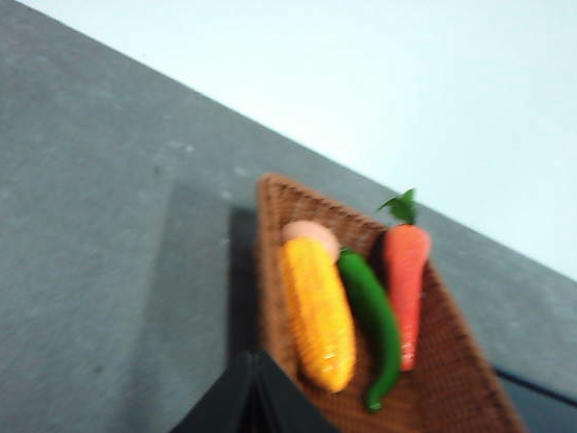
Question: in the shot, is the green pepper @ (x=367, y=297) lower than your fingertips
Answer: no

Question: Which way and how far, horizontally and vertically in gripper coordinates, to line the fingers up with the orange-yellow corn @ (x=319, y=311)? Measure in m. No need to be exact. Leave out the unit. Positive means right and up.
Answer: (0.04, -0.08)

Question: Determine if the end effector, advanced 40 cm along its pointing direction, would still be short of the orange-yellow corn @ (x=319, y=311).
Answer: no

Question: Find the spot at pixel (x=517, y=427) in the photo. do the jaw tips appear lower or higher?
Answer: higher

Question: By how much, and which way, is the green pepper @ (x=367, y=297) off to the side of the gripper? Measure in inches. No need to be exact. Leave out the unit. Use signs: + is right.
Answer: 4

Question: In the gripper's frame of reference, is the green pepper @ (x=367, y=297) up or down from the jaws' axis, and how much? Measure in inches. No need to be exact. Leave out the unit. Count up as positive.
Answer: -4

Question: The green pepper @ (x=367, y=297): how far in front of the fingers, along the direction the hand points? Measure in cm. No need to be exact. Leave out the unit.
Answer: 27

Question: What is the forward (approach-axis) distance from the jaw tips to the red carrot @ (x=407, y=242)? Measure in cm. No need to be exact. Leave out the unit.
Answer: 31

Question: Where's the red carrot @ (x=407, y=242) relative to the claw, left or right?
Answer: right

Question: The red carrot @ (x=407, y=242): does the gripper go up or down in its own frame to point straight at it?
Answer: down

